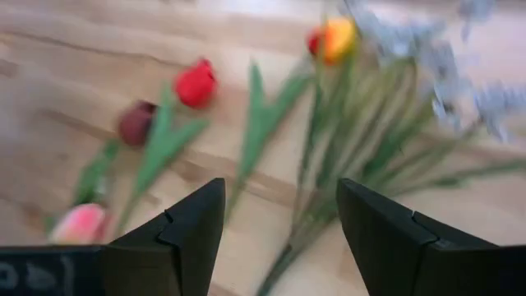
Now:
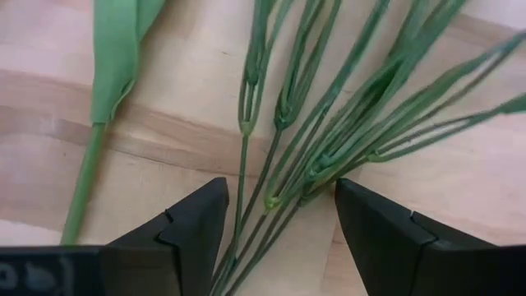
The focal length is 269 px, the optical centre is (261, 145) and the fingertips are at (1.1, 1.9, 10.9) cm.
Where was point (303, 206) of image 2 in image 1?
[330, 223]
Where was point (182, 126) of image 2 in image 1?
[273, 181]
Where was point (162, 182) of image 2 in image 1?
[261, 207]
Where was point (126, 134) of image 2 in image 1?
[248, 183]
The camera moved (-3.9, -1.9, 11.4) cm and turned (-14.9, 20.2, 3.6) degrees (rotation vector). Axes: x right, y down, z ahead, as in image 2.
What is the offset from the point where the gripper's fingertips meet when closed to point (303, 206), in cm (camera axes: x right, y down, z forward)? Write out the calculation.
Same point in image 1: (330, 223)
Lens distortion: small
Without the rotation = (330, 223) rotated by (14.9, -20.2, -3.6) degrees = (235, 148)
Parallax in x = 235 - 303 = -68 px
Pixels from centre = 235 - 261 = -26 px
Depth = (focal length · move right - pixels from centre · move ahead) / parallax = (269 · (-3.9) - (-26) · 11.4) / (-68) = (-1049.1 - (-296.4)) / (-68) = -752.7 / (-68) = 11.1 cm
Right of the camera = (x - centre x) · depth / focal length = (303 - 261) · 11.1 / 269 = 1.7 cm
Down from the camera = (y - centre y) · depth / focal length = (206 - 145) · 11.1 / 269 = 2.5 cm
Offset = (right, down, depth) - fingertips = (1.7, 2.5, 11.1) - (1.1, 1.9, 10.9) = (0.6, 0.6, 0.2) cm
Between the fingers? yes
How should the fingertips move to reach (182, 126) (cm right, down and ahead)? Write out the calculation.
Same point in image 1: (273, 181)
Lens distortion: small
Without the rotation = (273, 181) rotated by (14.9, -20.2, -3.6) degrees = (175, 112)
Parallax in y = 112 - 126 = -14 px
Pixels from centre = 112 - 145 = -33 px
Depth = (focal length · move down - pixels from centre · move ahead) / parallax = (269 · (-1.9) - (-33) · 11.4) / (-14) = (-511.1 - (-376.2)) / (-14) = -134.9 / (-14) = 9.6 cm
Right of the camera = (x - centre x) · depth / focal length = (182 - 261) · 9.6 / 269 = -2.8 cm
Down from the camera = (y - centre y) · depth / focal length = (126 - 145) · 9.6 / 269 = -0.7 cm
Offset = (right, down, depth) - fingertips = (-2.8, -0.7, 9.6) - (1.1, 1.9, 10.9) = (-3.9, -2.6, -1.3) cm
Between the fingers? no
